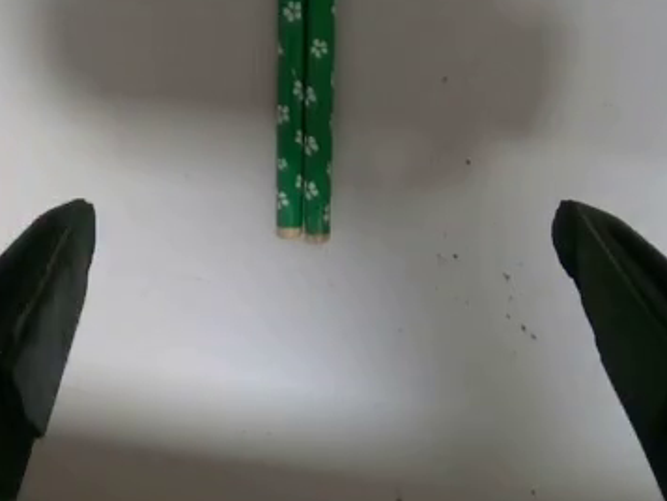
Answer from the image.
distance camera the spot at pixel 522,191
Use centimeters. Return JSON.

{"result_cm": 17.8}

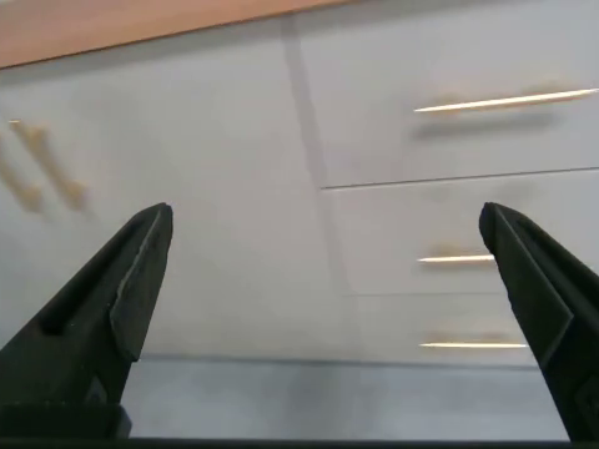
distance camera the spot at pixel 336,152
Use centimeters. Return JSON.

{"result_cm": 49.3}

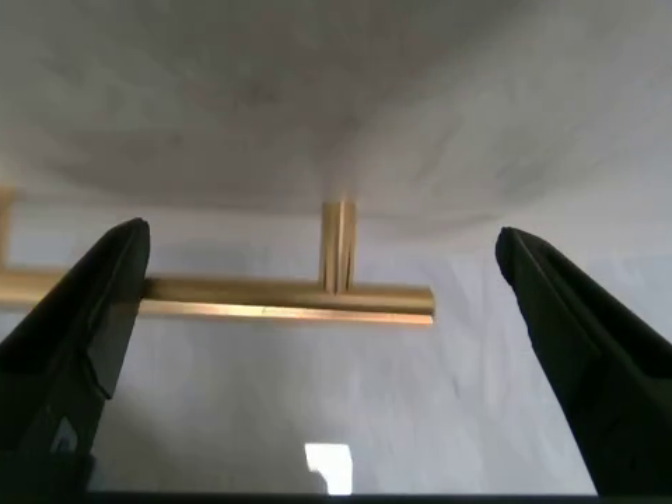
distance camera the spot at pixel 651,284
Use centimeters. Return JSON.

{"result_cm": 58.1}

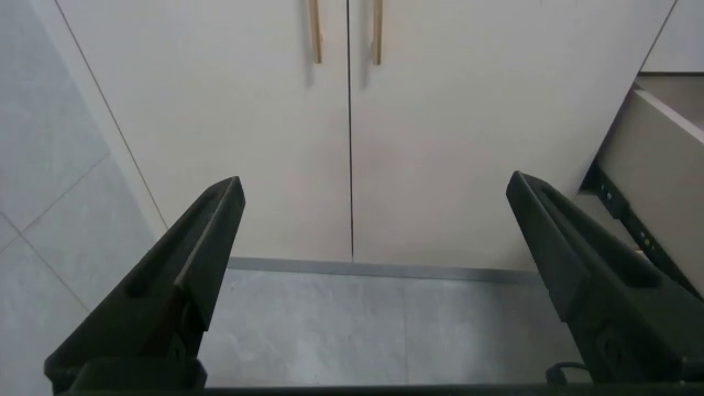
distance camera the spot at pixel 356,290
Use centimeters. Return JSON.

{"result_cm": 84.8}

